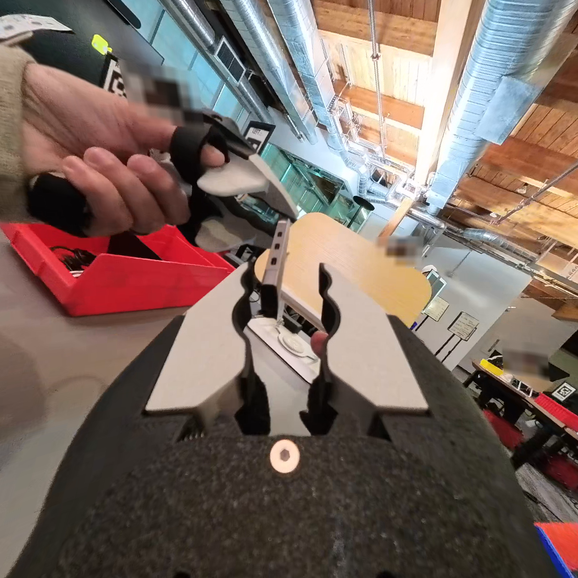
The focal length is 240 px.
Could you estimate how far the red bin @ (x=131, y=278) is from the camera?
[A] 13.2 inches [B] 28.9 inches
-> A
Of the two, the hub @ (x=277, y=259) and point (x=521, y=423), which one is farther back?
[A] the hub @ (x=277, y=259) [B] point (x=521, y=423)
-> B
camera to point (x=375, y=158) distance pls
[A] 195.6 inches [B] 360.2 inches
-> A
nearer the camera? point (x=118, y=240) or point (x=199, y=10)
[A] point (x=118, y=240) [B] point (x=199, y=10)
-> A
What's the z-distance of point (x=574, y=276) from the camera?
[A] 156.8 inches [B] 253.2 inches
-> A
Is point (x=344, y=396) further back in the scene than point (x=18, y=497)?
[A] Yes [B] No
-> B
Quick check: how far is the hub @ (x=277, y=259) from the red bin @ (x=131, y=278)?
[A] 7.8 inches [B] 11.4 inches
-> B
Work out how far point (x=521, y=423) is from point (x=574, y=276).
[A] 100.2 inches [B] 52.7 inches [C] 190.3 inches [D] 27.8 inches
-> A
